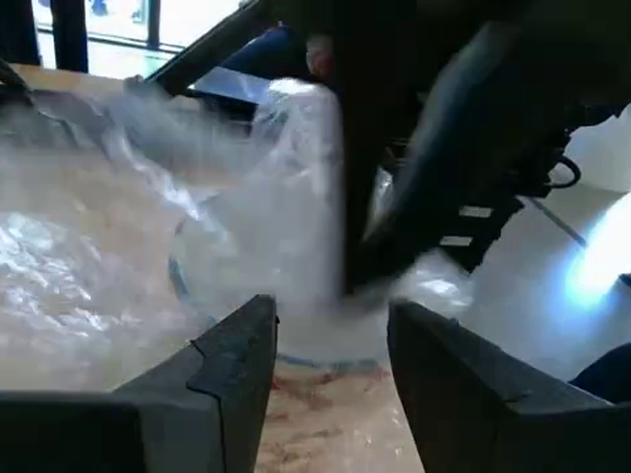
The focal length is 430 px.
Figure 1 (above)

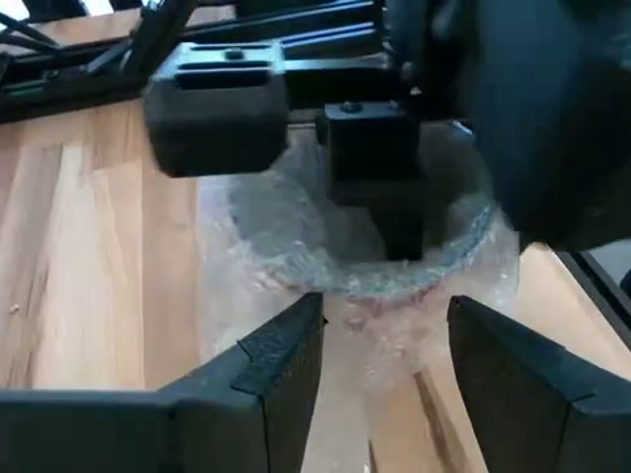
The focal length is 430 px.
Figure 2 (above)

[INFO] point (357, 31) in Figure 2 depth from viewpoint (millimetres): 368
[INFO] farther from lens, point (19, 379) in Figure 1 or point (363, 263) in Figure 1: point (19, 379) in Figure 1
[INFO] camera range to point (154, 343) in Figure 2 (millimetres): 232
